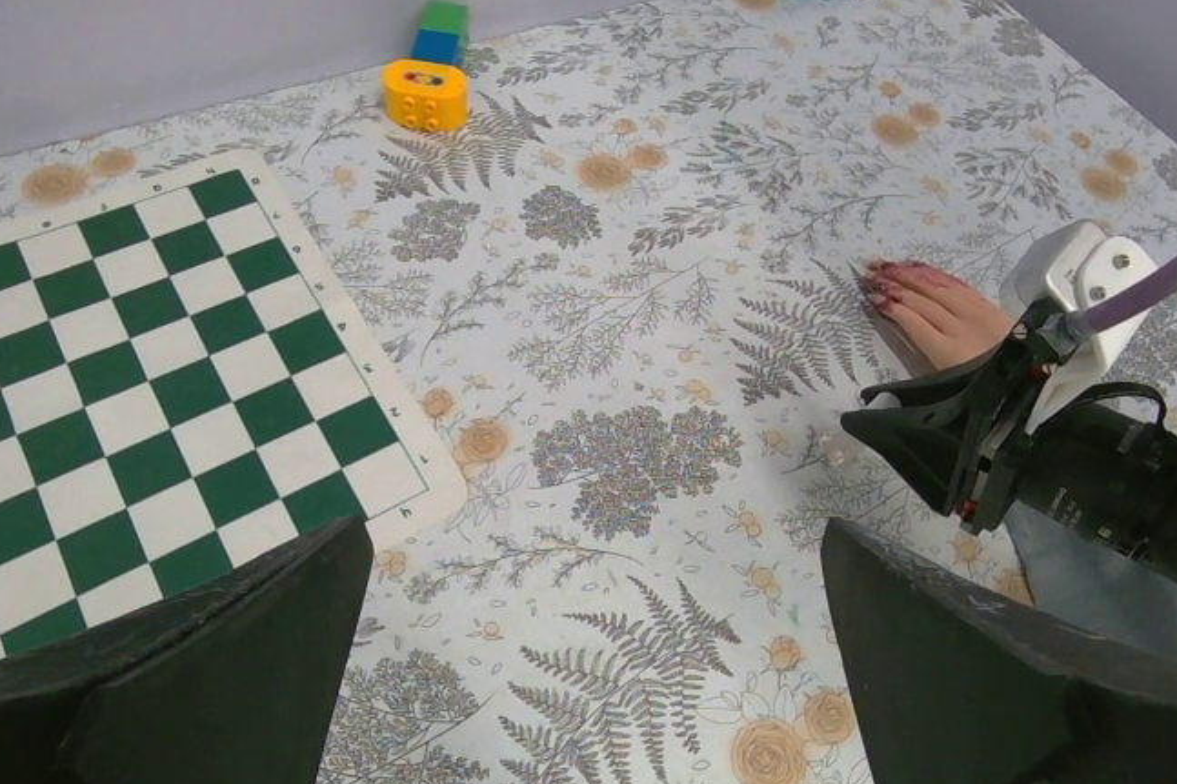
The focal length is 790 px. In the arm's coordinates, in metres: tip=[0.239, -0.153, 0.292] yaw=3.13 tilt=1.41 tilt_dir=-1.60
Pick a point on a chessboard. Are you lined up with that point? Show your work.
Chessboard: at (122, 406)
Spot straight below the gripper: (534, 763)
Error right in the image ≈ -0.252 m
Error up in the image ≈ 0.190 m
Image right, in the arm's axes = (cos(yaw), sin(yaw)) = (cos(3.13), sin(3.13)) = (-1.000, 0.012)
Image up, in the arm's axes = (-sin(yaw), cos(yaw)) = (-0.012, -1.000)
Move = error right · image right + error up · image up = -0.252 · (-1.000, 0.012) + 0.190 · (-0.012, -1.000) = (0.250, -0.193) m
New position = tip + move = (0.239, -0.153) + (0.250, -0.193) = (0.489, -0.346) m
Length of the move = √(0.250² + (-0.193)²) = 0.316 m
Lined up (within 0.02 m)? 0.316 ≥ 0.02, so no
